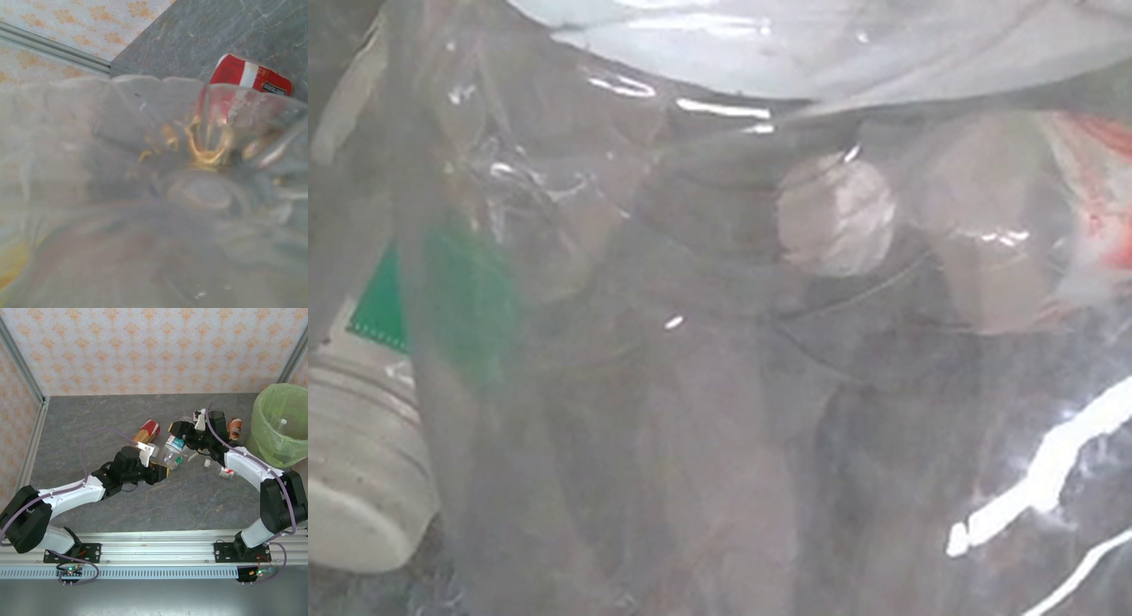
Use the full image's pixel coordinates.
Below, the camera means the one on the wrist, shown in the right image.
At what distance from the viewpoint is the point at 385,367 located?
0.21 metres

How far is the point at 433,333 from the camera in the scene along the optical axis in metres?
0.22

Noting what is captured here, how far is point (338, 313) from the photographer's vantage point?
20.9cm

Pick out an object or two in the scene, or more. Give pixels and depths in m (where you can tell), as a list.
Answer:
- white-capped bottle (326, 446): 0.196 m
- clear bottle (875, 462)

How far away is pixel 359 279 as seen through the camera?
21.4cm

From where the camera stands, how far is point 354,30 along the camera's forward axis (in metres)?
0.30

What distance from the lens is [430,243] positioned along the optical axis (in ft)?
0.74
